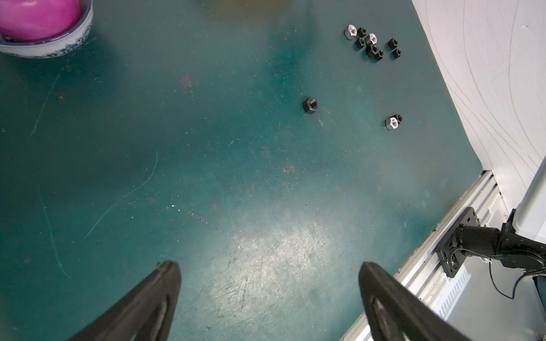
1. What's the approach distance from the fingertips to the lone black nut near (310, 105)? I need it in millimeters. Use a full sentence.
Looking down the gripper's axis, the fingertips are behind the lone black nut near (310, 105) by 274 mm.
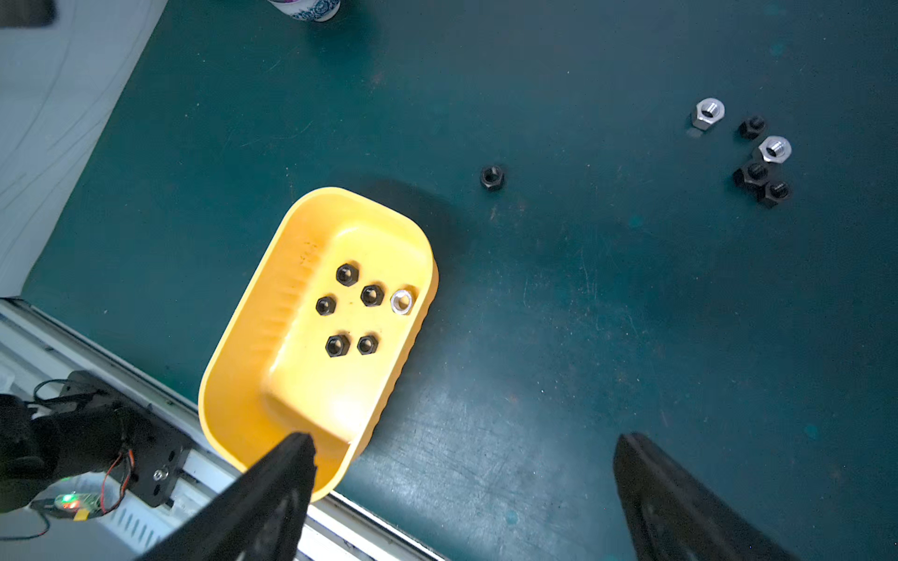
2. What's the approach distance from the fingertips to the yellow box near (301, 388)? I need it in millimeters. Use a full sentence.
Looking down the gripper's axis, the fingertips are behind the yellow box near (301, 388) by 189 mm.
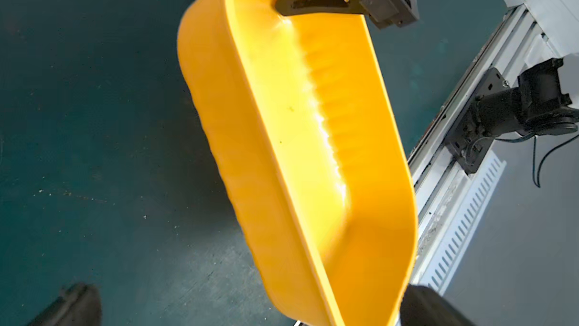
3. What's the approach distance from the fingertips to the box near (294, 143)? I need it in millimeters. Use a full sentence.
Looking down the gripper's axis, the fingertips are behind the box near (294, 143) by 180 mm.
